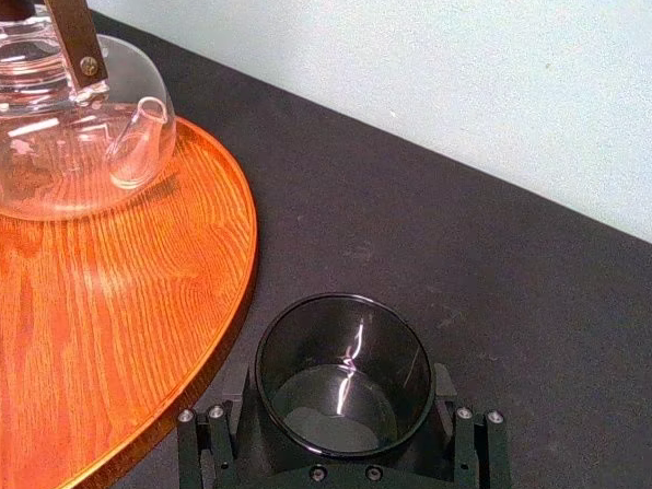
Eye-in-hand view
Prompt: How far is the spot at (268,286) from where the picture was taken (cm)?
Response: ~25.1 centimetres.

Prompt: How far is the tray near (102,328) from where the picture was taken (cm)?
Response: ~22.1 centimetres.

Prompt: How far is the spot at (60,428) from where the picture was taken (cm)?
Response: ~18.5 centimetres.

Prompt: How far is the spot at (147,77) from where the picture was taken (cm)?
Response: ~27.0 centimetres.

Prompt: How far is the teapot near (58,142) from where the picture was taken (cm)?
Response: ~23.7 centimetres.

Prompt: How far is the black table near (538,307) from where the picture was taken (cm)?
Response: ~25.0 centimetres.

